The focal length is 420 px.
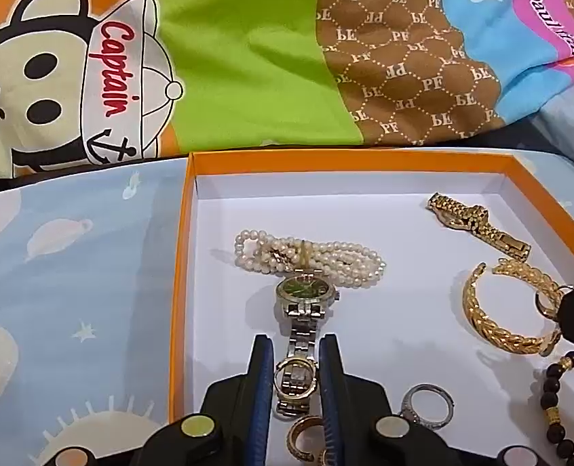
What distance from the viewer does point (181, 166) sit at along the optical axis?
0.817ft

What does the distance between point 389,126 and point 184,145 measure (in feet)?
0.576

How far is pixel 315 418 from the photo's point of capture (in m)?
0.138

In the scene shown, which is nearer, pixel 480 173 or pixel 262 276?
pixel 262 276

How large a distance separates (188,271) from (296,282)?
46mm

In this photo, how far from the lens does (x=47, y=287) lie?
17.3 cm

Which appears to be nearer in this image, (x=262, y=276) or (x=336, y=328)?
(x=336, y=328)

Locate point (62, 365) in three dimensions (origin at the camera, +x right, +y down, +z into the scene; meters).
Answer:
(-0.091, 0.053, 0.145)

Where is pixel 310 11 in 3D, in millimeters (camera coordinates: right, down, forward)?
(20, -192, 326)

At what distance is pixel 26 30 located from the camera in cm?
24.4

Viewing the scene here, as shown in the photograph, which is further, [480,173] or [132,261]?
[480,173]

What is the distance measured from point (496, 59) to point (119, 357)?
0.387 m

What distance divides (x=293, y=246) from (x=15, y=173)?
0.239 meters

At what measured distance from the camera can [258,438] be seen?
79 mm

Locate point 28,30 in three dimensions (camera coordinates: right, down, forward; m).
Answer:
(-0.196, -0.154, 0.245)

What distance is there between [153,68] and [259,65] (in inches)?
3.50

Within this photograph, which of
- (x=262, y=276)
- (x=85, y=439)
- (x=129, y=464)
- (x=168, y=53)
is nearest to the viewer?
(x=129, y=464)

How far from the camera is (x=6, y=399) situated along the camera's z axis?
0.422ft

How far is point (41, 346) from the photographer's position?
0.490 ft

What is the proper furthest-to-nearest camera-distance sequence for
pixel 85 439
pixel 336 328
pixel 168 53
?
pixel 168 53 → pixel 336 328 → pixel 85 439

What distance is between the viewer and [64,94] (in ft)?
0.879

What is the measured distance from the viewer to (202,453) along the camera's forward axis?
72 millimetres
